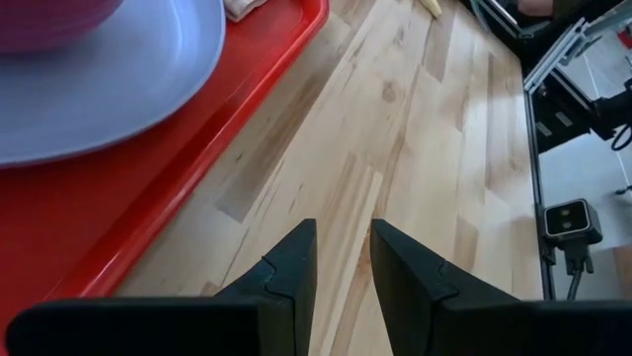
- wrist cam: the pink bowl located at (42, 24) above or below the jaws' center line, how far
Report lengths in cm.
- up 7.2 cm
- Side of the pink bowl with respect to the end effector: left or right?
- left
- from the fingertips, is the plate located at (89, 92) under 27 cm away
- yes
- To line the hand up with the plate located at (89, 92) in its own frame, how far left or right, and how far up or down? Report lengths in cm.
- left 14.5 cm / up 4.1 cm
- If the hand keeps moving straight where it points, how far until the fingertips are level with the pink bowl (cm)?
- 5.0 cm
